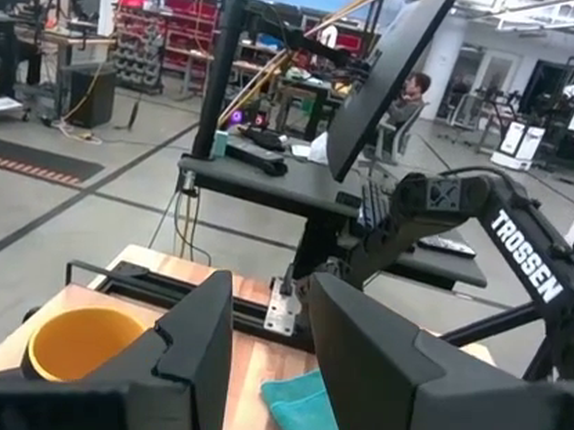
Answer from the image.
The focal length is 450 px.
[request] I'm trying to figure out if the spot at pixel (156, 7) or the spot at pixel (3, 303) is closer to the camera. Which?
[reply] spot at pixel (3, 303)
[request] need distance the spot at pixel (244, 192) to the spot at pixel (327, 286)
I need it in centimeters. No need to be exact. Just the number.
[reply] 113
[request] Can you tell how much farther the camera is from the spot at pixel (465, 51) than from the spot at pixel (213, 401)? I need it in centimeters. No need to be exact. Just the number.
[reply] 504
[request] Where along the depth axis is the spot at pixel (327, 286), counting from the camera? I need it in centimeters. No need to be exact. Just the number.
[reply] 10
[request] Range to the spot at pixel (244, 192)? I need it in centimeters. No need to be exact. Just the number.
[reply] 121
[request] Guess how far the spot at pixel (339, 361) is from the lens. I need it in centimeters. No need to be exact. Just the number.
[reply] 9
